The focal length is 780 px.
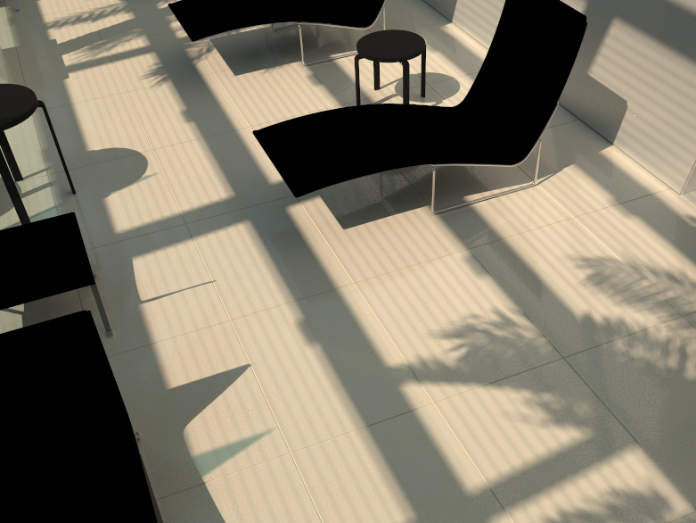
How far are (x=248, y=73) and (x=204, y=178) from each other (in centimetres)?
177

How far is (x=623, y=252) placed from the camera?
201 inches

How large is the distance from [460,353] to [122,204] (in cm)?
286

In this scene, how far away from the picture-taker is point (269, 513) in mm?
3629

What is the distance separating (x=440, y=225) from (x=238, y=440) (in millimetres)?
2218

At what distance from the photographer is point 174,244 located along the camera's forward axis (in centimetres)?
542

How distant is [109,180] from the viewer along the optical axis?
6127mm

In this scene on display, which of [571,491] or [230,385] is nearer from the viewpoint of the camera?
[571,491]

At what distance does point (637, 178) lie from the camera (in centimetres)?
576

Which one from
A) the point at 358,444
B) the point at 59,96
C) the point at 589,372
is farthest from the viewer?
the point at 59,96

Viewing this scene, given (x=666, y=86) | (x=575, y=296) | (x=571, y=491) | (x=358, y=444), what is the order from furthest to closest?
(x=666, y=86)
(x=575, y=296)
(x=358, y=444)
(x=571, y=491)

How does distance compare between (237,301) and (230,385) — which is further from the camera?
(237,301)

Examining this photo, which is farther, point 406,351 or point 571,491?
point 406,351

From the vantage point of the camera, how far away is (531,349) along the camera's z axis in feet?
14.5

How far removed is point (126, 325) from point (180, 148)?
83.1 inches

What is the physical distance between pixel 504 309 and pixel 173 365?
2.00 m

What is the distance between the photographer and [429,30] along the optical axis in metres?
8.03

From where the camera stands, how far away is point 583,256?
5080 millimetres

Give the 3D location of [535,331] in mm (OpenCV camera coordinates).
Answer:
(1101, 411, 4546)

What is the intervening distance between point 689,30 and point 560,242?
167cm

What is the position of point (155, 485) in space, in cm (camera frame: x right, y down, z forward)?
(-97, 112, 380)

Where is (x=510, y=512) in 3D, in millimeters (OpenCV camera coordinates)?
(772, 1186, 3559)

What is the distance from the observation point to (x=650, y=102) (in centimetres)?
578
